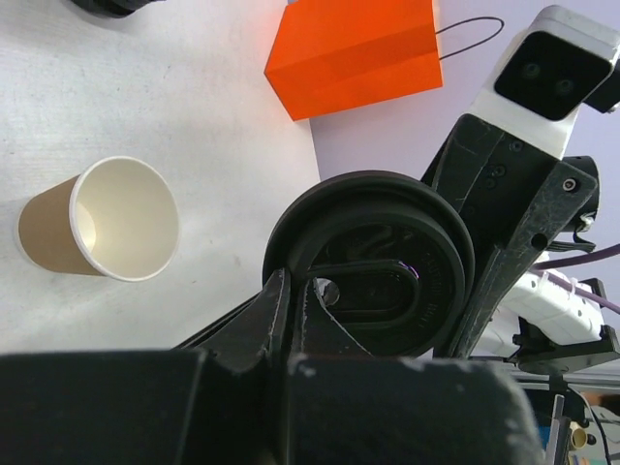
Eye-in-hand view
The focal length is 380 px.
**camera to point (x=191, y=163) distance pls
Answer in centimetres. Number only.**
45.5

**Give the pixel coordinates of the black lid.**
(x=373, y=262)

